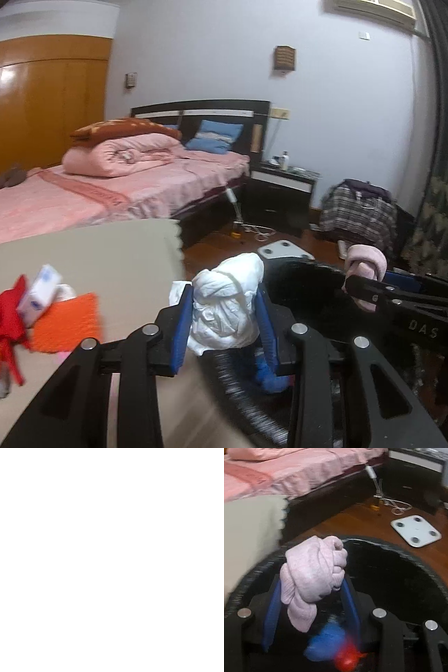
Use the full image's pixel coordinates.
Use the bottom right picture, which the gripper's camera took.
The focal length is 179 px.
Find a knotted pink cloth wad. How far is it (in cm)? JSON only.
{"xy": [314, 575], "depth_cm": 9.9}
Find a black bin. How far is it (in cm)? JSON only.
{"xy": [413, 578], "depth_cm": 25.6}
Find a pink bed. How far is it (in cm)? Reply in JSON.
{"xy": [268, 474], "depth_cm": 93.9}
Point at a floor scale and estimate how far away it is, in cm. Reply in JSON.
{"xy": [415, 530], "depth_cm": 105.4}
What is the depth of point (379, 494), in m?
1.40
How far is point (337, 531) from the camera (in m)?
1.17
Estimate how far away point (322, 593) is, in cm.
10.2
